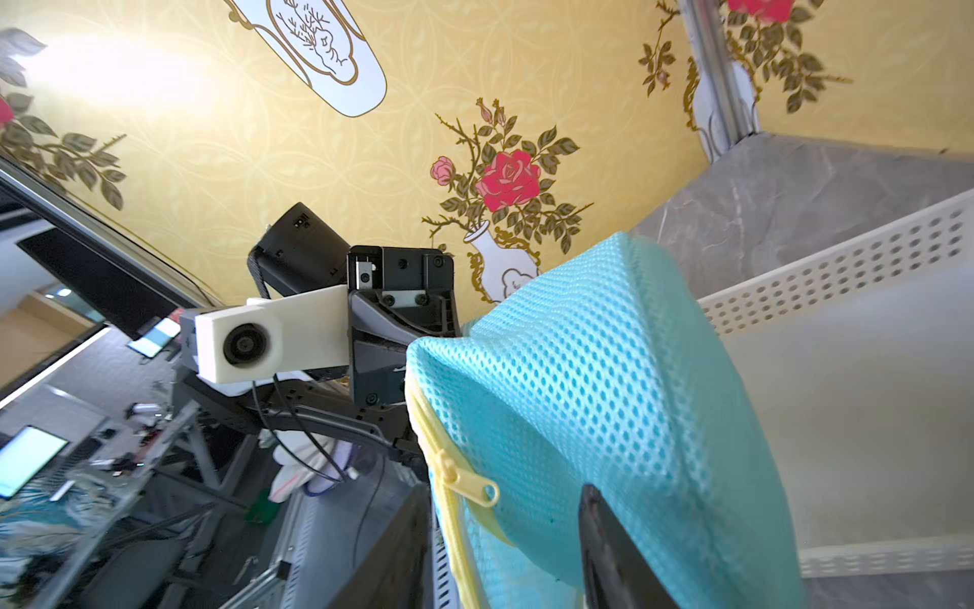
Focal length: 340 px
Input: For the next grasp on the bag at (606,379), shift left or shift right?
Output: right
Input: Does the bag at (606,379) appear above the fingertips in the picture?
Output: yes
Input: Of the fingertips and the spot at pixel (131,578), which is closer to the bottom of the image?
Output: the spot at pixel (131,578)
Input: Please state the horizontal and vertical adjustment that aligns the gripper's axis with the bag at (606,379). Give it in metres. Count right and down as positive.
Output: [0.032, -0.024]
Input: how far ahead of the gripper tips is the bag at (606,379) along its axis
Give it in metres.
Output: 0.019
